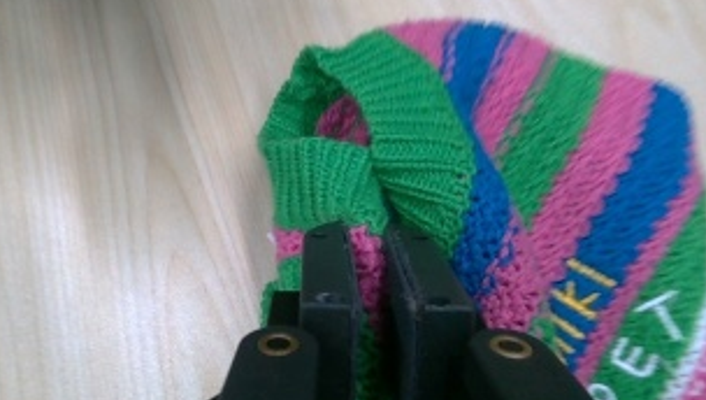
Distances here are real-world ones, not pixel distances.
The spot at <142, 184> lies at a distance from the spot at <19, 229> of about 4.4 cm.
Of the spot at <437, 322> and the spot at <128, 250>, the shallower in depth is the spot at <437, 322>.
The spot at <498, 147> sits 14.0 cm from the camera.
